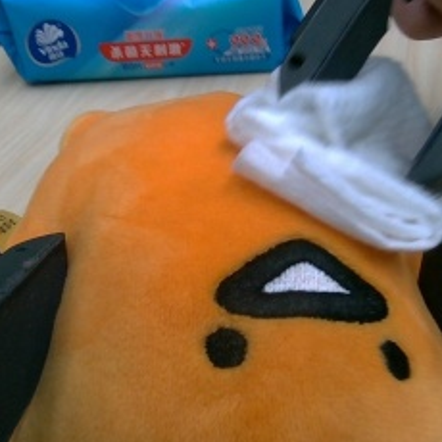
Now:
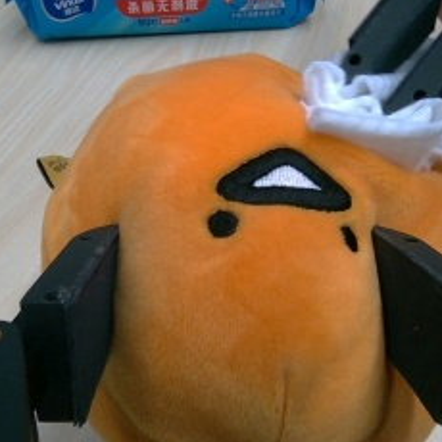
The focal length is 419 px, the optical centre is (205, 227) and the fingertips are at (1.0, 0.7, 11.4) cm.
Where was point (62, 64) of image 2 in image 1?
[45, 107]
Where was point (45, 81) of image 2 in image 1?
[25, 124]
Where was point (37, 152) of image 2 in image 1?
[4, 197]
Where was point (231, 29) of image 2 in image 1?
[216, 73]
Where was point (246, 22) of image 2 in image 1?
[232, 66]
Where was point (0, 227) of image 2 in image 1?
out of view
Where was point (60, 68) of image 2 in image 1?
[43, 110]
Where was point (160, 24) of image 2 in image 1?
[144, 68]
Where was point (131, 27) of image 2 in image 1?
[115, 71]
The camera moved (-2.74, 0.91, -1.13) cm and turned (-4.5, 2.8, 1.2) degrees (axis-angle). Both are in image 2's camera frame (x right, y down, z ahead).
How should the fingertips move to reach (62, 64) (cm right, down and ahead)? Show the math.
Match in image 1: (45, 107)
Lens distortion: small
With the camera's turn undone = (45, 107) rotated by (4.5, -2.8, -1.2) degrees = (14, 71)
Shift in x = 14 - 62 = -48 px
Pixels from centre = 14 - 205 = -191 px
Depth = (focal length * move right - pixels from centre * move ahead) / shift = (419 * (-2.74) - (-191) * (-1.13)) / (-48) = (-1148.06 - 215.83) / (-48) = -1363.89 / (-48) = 28.4 cm
Right of the camera = (x - centre x) * depth / focal length = (62 - 205) * 28.4 / 419 = -9.7 cm
Down from the camera = (y - centre y) * depth / focal length = (64 - 227) * 28.4 / 419 = -11.0 cm
From the fingertips = (right, down, depth) - fingertips = (-9.7, -11.0, 28.4) - (1.0, 0.7, 11.4) = (-10.7, -11.7, 17.0) cm
Would the fingertips close on that exact spot? no
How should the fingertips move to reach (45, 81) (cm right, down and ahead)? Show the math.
Match in image 1: (25, 124)
Lens distortion: small
With the camera's turn undone = (25, 124) rotated by (4.5, -2.8, -1.2) degrees = (-7, 90)
Shift in x = -7 - 45 = -52 px
Pixels from centre = -7 - 205 = -212 px
Depth = (focal length * move right - pixels from centre * move ahead) / shift = (419 * (-2.74) - (-212) * (-1.13)) / (-52) = (-1148.06 - 239.56) / (-52) = -1387.62 / (-52) = 26.7 cm
Right of the camera = (x - centre x) * depth / focal length = (45 - 205) * 26.7 / 419 = -10.2 cm
Down from the camera = (y - centre y) * depth / focal length = (81 - 227) * 26.7 / 419 = -9.3 cm
From the fingertips = (right, down, depth) - fingertips = (-10.2, -9.3, 26.7) - (1.0, 0.7, 11.4) = (-11.2, -10.0, 15.3) cm
Would the fingertips close on that exact spot? no
